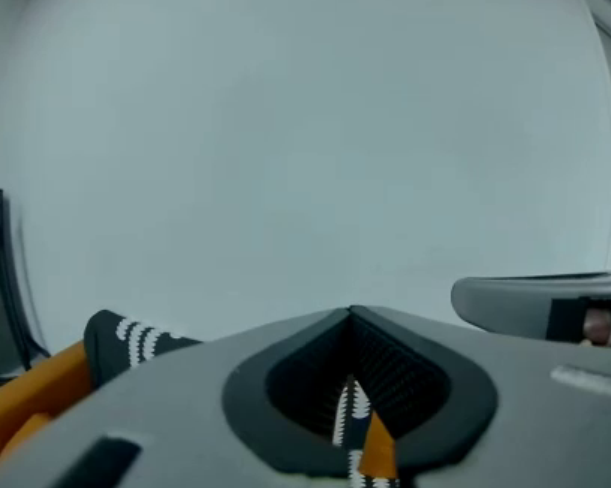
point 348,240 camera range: 57.9 cm.
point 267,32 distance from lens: 47.4 cm.
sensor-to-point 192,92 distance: 53.9 cm.
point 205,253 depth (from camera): 63.7 cm.
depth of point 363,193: 54.8 cm.
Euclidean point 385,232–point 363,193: 11.8 cm.
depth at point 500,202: 50.1 cm.
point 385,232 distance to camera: 56.3 cm.
